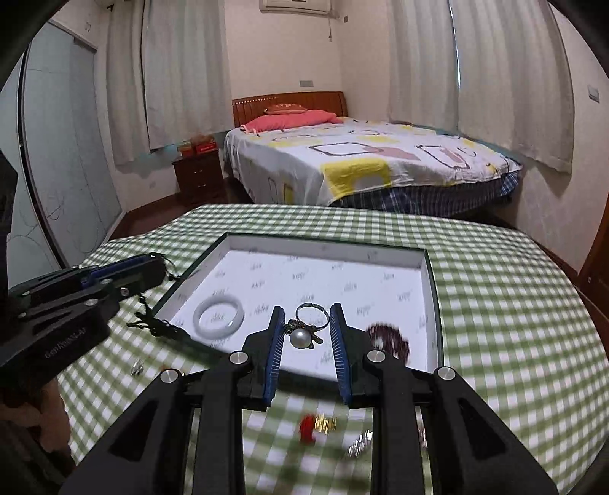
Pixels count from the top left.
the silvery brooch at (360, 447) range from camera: 14.2 cm
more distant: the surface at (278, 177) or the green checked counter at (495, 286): the surface at (278, 177)
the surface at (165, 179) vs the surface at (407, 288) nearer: the surface at (407, 288)
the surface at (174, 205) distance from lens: 212.6 cm
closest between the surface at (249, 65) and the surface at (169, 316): the surface at (169, 316)
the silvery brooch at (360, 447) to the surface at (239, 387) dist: 15.4 cm
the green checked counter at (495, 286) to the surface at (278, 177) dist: 75.7 cm
